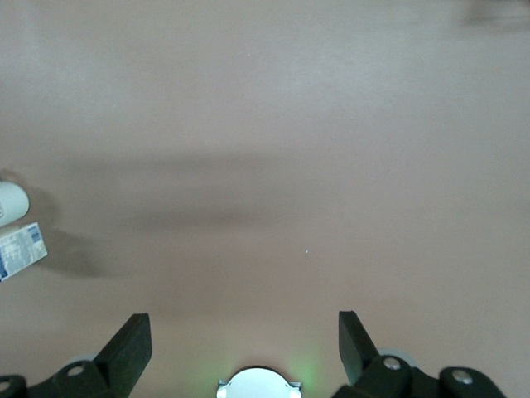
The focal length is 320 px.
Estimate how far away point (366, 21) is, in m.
0.507
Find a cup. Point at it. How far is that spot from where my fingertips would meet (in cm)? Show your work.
Where the fingertips would meet: pixel (246, 317), depth: about 16.4 cm
Cup: pixel (10, 201), depth: about 58.1 cm
Forward = object depth - fingertip depth = 58.1 - 16.4 = 41.7 cm
Right of the fingertips: about -45.9 cm
Down from the fingertips: about -5.7 cm
Straight-line distance = sqrt(forward^2 + right^2 + down^2) = sqrt(41.7^2 + (-45.9)^2 + (-5.7)^2) = 62.3 cm
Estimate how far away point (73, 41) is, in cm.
54.4
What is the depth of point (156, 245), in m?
0.644
